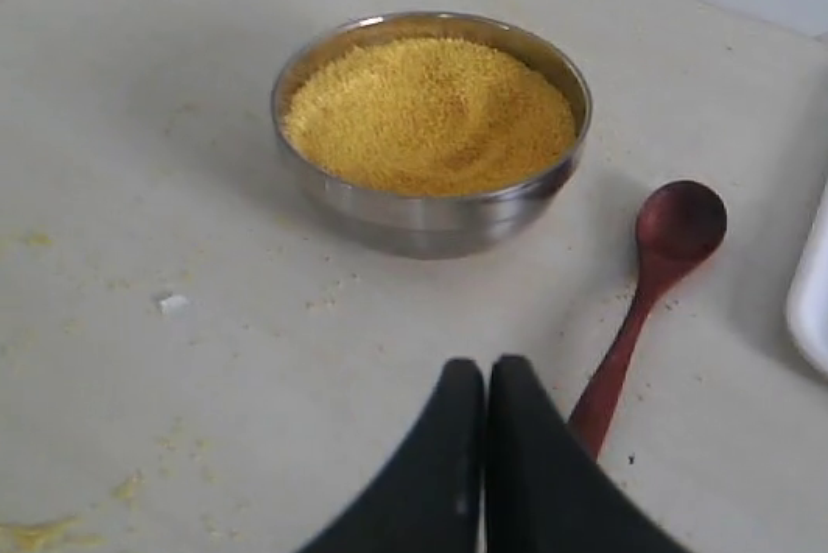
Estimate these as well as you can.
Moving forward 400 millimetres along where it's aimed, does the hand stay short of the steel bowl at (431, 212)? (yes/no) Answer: No
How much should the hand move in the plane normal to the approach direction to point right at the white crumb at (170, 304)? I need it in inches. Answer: Move the gripper 5.2 inches to the left and 3.1 inches down.
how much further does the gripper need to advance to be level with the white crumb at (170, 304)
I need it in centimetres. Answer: Still 18.9 centimetres.
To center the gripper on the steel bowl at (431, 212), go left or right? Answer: Left, no doubt.
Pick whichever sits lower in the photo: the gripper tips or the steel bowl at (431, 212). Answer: In the photo, the gripper tips appear lower than the steel bowl at (431, 212).
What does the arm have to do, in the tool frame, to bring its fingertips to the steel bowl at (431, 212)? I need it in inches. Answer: The hand-frame displacement from the fingertips to the steel bowl at (431, 212) is 0.8 inches to the left, 1.3 inches down and 6.8 inches forward.
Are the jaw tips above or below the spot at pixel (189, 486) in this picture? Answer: In the picture, the jaw tips are above the spot at pixel (189, 486).
